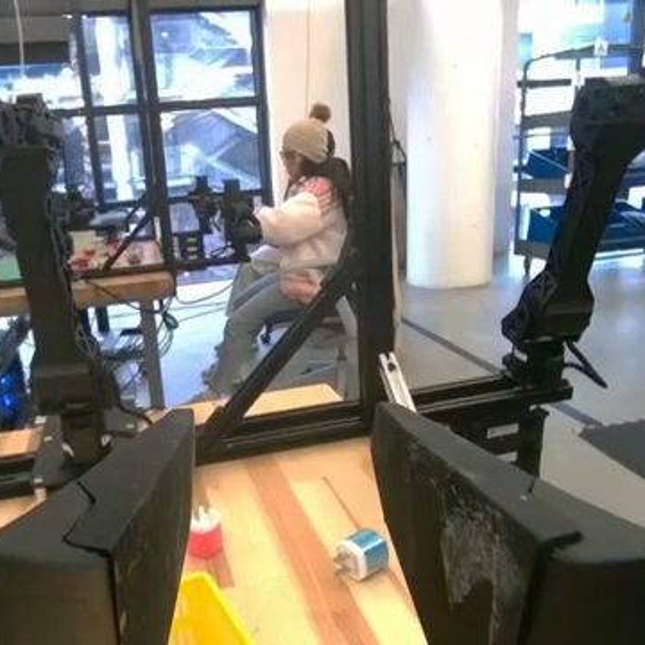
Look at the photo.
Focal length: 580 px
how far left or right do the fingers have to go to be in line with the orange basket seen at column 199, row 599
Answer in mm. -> 38 millimeters left
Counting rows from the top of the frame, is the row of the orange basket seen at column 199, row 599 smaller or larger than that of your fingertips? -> larger
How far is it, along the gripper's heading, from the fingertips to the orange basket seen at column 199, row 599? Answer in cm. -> 22.8 centimeters
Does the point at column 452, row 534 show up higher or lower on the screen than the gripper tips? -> lower
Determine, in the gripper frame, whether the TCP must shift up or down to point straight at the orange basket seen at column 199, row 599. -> down
